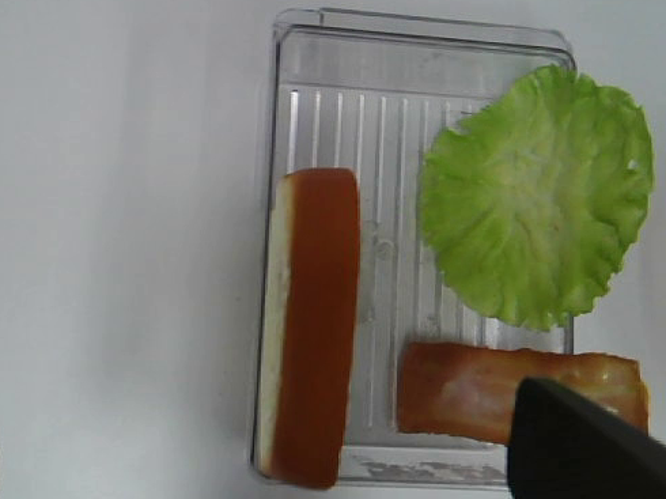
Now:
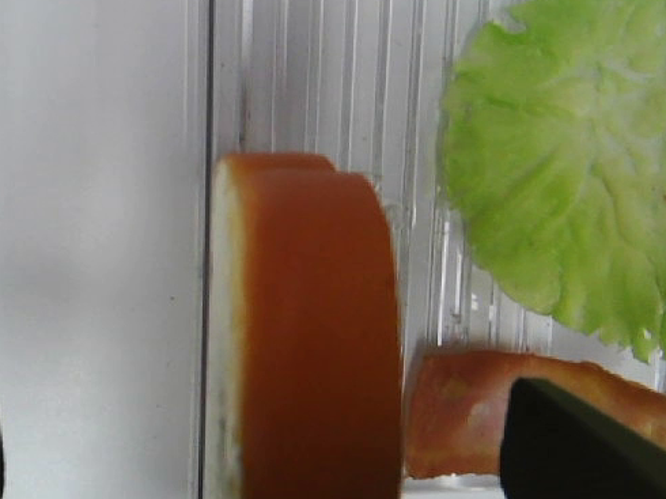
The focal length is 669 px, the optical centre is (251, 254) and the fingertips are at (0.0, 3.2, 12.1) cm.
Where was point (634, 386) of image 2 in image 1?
[548, 355]
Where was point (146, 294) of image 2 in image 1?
[219, 296]
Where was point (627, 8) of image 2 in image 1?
[529, 119]
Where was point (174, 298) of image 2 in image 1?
[239, 298]
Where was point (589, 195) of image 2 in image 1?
[514, 233]
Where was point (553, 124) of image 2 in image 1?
[489, 190]
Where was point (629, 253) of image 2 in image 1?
[539, 267]
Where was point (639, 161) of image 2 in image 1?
[541, 208]
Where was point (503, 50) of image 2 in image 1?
[455, 146]
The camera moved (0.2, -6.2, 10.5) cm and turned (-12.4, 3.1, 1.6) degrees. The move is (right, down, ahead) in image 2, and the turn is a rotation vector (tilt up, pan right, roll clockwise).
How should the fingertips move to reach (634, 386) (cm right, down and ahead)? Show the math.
Same point in image 1: (548, 355)
Lens distortion: small
Corrected for the turn = (548, 355) rotated by (12.4, -3.1, -1.6) degrees = (504, 201)
Parallax in y = 201 - 386 = -185 px
Pixels from centre = 201 - 254 = -53 px
Depth = (focal length × move down - pixels from centre × move ahead) / parallax = (669 × (-6.2) - (-53) × 10.5) / (-185) = (-4147.8 - (-556.5)) / (-185) = -3591.3 / (-185) = 19.4 cm
Right of the camera = (x - centre x) × depth / focal length = (634 - 251) × 19.4 / 669 = 11.1 cm
Down from the camera = (y - centre y) × depth / focal length = (386 - 254) × 19.4 / 669 = 3.8 cm
From the fingertips = (right, down, depth) - fingertips = (11.1, 3.8, 19.4) - (0.0, 3.2, 12.1) = (11.1, 0.6, 7.3) cm
Between the fingers? no
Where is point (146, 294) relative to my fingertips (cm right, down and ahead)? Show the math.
Same point in image 1: (219, 296)
Lens distortion: small
Corrected for the turn = (219, 296) rotated by (12.4, -3.1, -1.6) degrees = (181, 152)
Parallax in y = 152 - 294 = -142 px
Pixels from centre = 152 - 254 = -102 px
Depth = (focal length × move down - pixels from centre × move ahead) / parallax = (669 × (-6.2) - (-102) × 10.5) / (-142) = (-4147.8 - (-1071)) / (-142) = -3076.8 / (-142) = 21.7 cm
Right of the camera = (x - centre x) × depth / focal length = (146 - 251) × 21.7 / 669 = -3.4 cm
Down from the camera = (y - centre y) × depth / focal length = (294 - 254) × 21.7 / 669 = 1.3 cm
From the fingertips = (right, down, depth) - fingertips = (-3.4, 1.3, 21.7) - (0.0, 3.2, 12.1) = (-3.4, -1.9, 9.6) cm
Between the fingers? no
